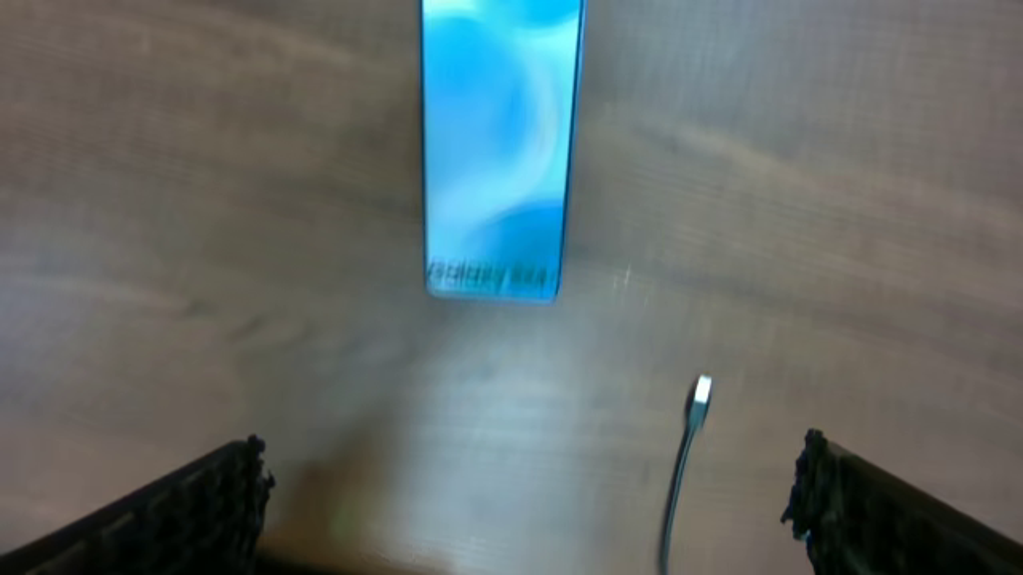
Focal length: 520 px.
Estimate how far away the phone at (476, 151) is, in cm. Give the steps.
True size ≈ 7.4 cm
Endpoints: (422, 151), (571, 151)
Apparent size = 571 - 422 = 149 px
Distance from the camera = focal length × true size / apparent size = 520 × 7.4 / 149 = 25.8 cm
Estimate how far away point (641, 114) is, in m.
0.254
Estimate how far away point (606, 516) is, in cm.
35.7
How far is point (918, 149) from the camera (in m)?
0.252
